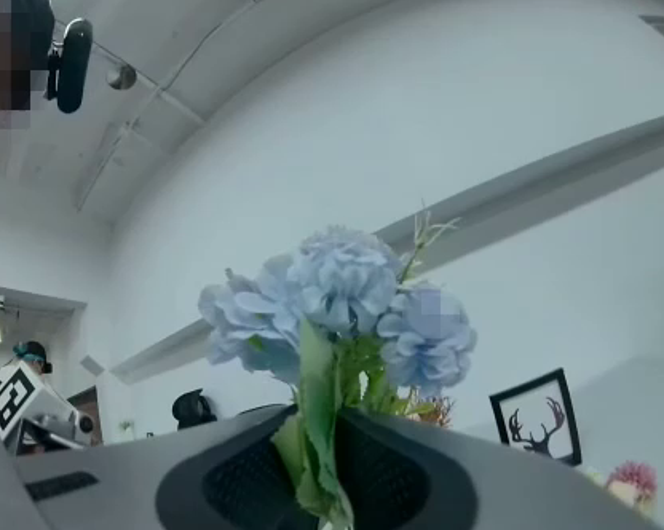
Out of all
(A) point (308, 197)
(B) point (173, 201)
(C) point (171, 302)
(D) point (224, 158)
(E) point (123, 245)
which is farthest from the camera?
(E) point (123, 245)

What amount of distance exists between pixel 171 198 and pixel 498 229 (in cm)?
193.8

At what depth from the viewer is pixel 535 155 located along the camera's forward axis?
643mm

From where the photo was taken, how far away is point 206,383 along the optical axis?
1141 millimetres

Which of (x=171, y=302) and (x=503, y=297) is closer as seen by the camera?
(x=503, y=297)

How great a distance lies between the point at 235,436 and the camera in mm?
67

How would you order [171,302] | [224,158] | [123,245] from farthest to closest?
[123,245]
[224,158]
[171,302]

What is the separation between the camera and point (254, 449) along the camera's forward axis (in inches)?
2.50

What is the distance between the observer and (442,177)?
76.4cm

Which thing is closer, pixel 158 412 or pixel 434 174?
pixel 434 174

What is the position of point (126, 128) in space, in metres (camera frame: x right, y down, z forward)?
(-1.508, -1.062, 1.369)

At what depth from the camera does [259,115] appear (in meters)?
1.34

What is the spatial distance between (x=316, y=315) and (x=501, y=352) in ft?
2.76

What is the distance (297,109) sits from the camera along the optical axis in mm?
1194

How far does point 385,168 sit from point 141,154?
82.45 inches

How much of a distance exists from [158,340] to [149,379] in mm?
530

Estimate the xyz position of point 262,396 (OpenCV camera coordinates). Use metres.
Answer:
(-0.317, 0.594, 0.976)

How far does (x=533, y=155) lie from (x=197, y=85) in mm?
2016

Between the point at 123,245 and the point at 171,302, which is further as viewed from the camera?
the point at 123,245

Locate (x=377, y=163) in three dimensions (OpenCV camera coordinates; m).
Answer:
(0.172, -0.387, 0.889)

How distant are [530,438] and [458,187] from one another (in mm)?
712

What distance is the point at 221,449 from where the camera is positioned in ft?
0.19

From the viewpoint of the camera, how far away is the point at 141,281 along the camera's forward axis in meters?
1.47
